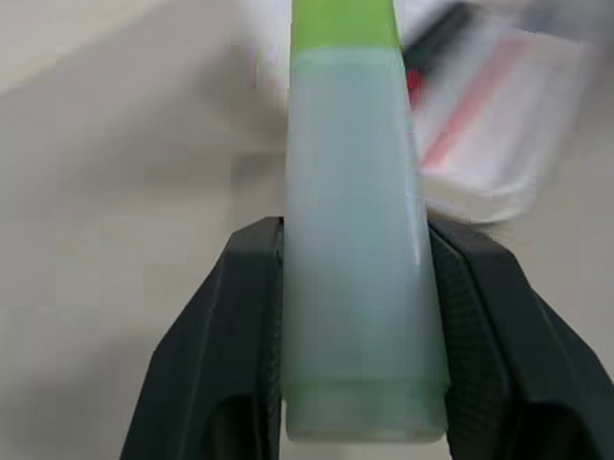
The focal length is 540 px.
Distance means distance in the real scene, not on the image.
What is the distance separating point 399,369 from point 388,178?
1.33 inches

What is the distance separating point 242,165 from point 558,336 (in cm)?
17.8

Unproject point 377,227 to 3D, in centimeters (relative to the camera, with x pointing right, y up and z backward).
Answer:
(1.2, 0.1, -8.9)

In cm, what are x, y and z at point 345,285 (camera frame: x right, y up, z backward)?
(0.6, -0.9, -8.4)

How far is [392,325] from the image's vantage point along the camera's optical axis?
3.13 inches

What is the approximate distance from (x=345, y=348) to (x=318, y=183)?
30mm

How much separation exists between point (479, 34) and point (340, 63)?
0.204 meters

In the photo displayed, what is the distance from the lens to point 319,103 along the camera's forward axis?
10.5 cm

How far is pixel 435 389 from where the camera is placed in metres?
0.077

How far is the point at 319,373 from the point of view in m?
0.079

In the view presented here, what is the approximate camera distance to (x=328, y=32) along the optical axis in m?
0.115

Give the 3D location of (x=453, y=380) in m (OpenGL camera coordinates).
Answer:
(0.020, -0.021, -0.076)

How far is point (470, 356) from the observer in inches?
2.76

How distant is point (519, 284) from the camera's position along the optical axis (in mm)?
71

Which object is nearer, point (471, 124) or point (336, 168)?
point (336, 168)

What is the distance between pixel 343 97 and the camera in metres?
0.106

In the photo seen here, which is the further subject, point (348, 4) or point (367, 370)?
point (348, 4)

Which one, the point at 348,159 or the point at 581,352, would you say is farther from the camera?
the point at 348,159

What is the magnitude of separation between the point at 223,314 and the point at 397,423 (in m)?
0.029

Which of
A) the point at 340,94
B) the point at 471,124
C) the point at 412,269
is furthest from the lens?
the point at 471,124

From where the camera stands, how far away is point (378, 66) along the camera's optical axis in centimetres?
10.9

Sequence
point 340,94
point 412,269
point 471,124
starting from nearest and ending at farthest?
point 412,269, point 340,94, point 471,124

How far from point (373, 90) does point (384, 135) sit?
12mm
